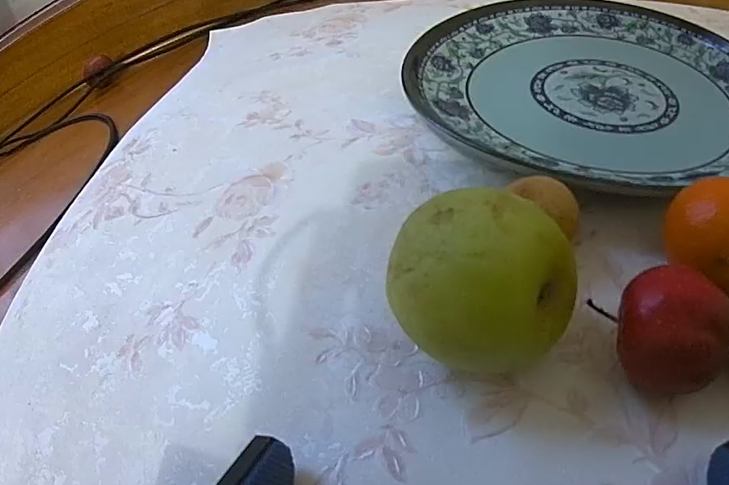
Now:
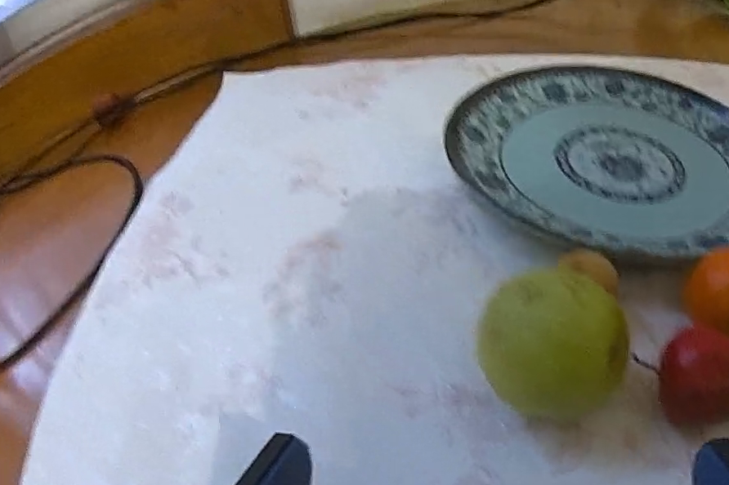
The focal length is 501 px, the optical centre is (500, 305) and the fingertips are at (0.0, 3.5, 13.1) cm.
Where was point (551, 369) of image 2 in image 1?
[462, 305]
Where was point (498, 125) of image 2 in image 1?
[470, 55]
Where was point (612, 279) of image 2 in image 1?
[571, 209]
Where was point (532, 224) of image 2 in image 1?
[491, 152]
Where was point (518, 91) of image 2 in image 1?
[498, 22]
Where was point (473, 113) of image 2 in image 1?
[443, 43]
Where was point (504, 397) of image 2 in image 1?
[415, 340]
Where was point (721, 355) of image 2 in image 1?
[694, 301]
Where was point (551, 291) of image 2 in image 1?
[467, 212]
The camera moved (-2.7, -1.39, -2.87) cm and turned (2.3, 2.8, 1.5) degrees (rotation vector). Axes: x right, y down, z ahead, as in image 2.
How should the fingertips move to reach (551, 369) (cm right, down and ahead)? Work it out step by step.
In image 1: (462, 305)
Lens distortion: small
Corrected for the turn = (462, 305) rotated by (-2.3, -2.8, -1.5) degrees = (437, 326)
Disparity in x = 437 - 551 = -114 px
Pixels from centre = 437 - 500 = -63 px
Depth = (focal length * move right - pixels from centre * move ahead) / disparity = (501 * (-2.7) - (-63) * (-2.87)) / (-114) = (-1352.7 - 180.81) / (-114) = -1533.51 / (-114) = 13.5 cm
Right of the camera = (x - centre x) * depth / focal length = (551 - 500) * 13.5 / 501 = 1.4 cm
Down from the camera = (y - centre y) * depth / focal length = (369 - 305) * 13.5 / 501 = 1.7 cm
From the fingertips = (right, down, depth) - fingertips = (1.4, 1.7, 13.5) - (0.0, 3.5, 13.1) = (1.4, -1.8, 0.4) cm
Between the fingers? maybe
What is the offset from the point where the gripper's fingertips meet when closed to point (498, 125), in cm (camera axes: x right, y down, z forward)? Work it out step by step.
In image 1: (470, 55)
Lens distortion: significant, but it mostly cancels in the depth
Corrected for the turn = (470, 55) rotated by (-2.3, -2.8, -1.5) degrees = (440, 80)
Disparity in x = 440 - 498 = -58 px
Pixels from centre = 440 - 500 = -60 px
Depth = (focal length * move right - pixels from centre * move ahead) / disparity = (501 * (-2.7) - (-60) * (-2.87)) / (-58) = (-1352.7 - 172.2) / (-58) = -1524.9 / (-58) = 26.3 cm
Right of the camera ~ -0.1 cm
Down from the camera ~ -9.9 cm
From the fingertips = (right, down, depth) - fingertips = (-0.1, -9.9, 26.3) - (0.0, 3.5, 13.1) = (-0.1, -13.4, 13.2) cm
Between the fingers? no
